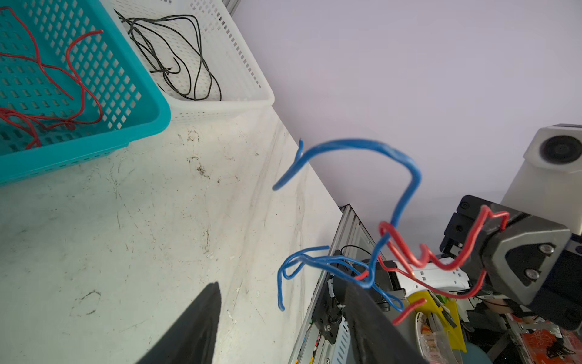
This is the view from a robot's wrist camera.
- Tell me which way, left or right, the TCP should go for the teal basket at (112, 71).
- left
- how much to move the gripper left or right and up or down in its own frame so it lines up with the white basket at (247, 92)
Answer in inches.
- left by 3.2 in; up by 1.7 in
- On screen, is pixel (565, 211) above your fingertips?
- yes
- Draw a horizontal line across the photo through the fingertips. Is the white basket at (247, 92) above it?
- yes
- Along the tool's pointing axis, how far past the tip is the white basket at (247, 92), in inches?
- ~17.2 in
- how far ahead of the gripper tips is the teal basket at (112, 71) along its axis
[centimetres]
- ~21.4 cm
